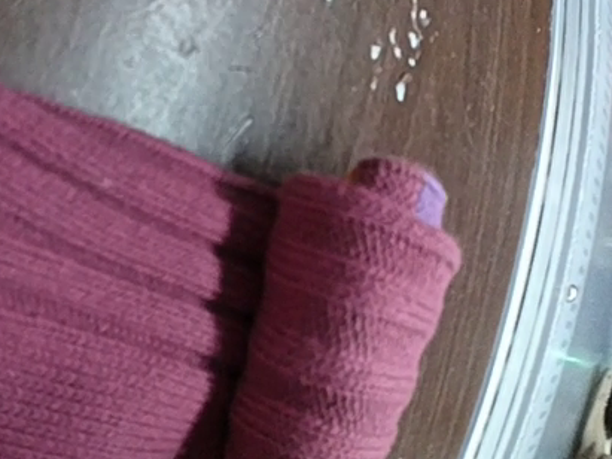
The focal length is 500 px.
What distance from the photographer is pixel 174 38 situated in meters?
0.071

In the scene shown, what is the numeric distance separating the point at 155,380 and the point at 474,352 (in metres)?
0.137

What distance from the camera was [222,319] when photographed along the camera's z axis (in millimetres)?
78

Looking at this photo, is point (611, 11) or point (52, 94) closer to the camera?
point (52, 94)

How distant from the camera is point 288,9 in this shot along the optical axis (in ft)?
0.285

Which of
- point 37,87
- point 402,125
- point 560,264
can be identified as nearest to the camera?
point 37,87

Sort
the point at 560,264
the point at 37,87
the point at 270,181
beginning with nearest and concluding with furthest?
1. the point at 37,87
2. the point at 270,181
3. the point at 560,264

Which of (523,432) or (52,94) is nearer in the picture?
(52,94)

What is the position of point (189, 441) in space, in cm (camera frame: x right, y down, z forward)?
(-1.9, 3.5, 7.5)

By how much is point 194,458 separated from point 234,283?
30mm

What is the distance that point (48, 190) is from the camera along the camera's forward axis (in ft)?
0.188

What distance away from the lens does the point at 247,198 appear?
8.0 cm

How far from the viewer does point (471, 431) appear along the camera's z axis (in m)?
0.191

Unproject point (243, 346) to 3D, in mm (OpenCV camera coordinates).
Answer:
(-10, 19, 81)

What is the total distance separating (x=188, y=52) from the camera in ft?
0.241

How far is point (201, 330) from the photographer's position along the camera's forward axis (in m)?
0.075

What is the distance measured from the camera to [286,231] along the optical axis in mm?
75

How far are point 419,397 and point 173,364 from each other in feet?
0.326

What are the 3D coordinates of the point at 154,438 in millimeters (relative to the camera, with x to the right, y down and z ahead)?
(-23, 32, 69)

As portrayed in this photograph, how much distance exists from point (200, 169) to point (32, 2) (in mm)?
35

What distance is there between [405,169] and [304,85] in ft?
0.092

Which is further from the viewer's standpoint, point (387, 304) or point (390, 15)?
point (390, 15)

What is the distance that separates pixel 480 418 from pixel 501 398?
21 mm
